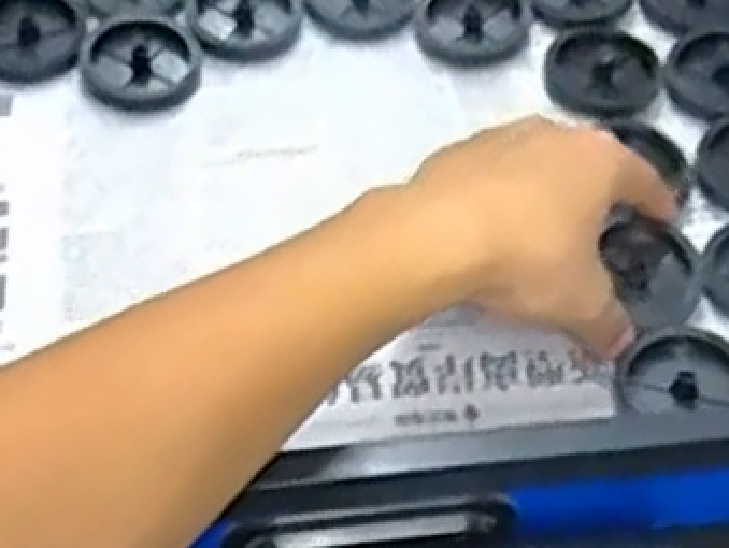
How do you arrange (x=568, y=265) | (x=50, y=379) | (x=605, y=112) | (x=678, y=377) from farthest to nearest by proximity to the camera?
(x=605, y=112)
(x=678, y=377)
(x=568, y=265)
(x=50, y=379)

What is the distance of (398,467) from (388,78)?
9.46 inches

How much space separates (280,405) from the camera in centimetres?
45.9

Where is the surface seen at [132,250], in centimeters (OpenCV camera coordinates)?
(-9.8, -1.0, 60.7)

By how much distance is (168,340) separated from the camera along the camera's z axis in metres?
0.439

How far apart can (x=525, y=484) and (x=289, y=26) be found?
11.08 inches

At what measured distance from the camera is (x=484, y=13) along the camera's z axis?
690mm

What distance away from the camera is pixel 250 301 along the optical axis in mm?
450

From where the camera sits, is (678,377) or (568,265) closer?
(568,265)

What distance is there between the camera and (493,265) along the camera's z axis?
479 millimetres

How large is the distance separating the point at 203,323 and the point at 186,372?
0.68 inches

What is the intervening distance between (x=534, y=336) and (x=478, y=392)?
3.4 centimetres

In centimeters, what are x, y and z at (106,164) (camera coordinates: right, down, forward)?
(-11.5, -4.9, 63.8)

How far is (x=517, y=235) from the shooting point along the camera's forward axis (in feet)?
1.595

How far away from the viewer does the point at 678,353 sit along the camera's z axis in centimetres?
56.4

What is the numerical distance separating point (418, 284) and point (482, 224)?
1.35 inches

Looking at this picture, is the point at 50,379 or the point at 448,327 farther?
the point at 448,327

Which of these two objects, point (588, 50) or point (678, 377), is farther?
point (588, 50)

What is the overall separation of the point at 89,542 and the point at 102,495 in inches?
0.56

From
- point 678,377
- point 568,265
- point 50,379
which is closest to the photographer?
point 50,379

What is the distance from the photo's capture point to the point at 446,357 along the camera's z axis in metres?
0.570

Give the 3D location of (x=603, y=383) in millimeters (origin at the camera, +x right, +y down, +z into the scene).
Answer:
(95, 44, 566)

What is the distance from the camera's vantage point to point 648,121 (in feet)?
2.127
